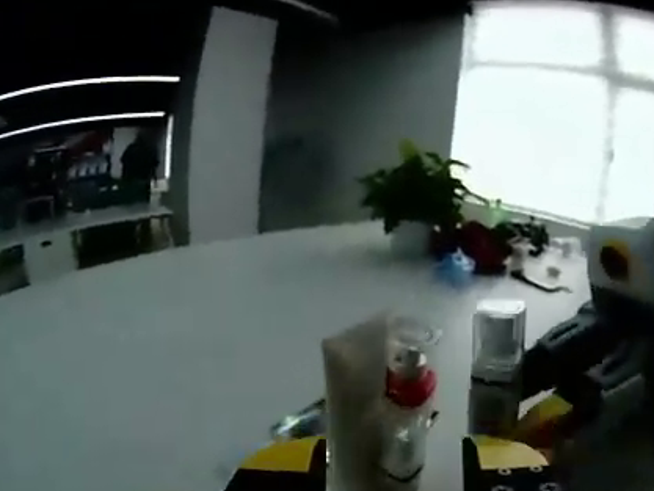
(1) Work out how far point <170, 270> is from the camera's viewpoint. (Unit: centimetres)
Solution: approximately 86.4 cm
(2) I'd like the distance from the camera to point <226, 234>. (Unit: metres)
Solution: approximately 2.943 m
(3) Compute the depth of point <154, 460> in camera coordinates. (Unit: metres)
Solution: approximately 0.256 m
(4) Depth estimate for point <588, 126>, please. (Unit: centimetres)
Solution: approximately 157.6 cm
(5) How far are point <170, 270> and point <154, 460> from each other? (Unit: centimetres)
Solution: approximately 67.7 cm
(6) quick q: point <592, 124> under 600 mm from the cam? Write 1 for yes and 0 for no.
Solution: 0
